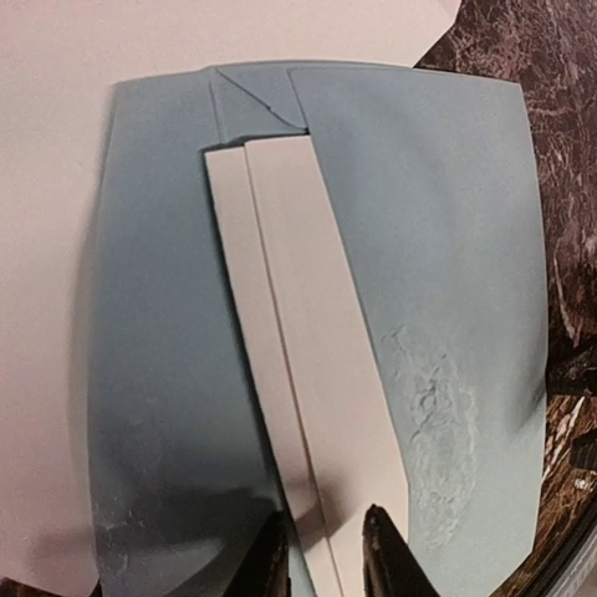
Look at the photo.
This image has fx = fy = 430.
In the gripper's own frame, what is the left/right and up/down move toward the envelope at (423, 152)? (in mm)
Right: 24 mm and up: 80 mm.
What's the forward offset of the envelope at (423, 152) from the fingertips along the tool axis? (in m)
About 0.046 m.
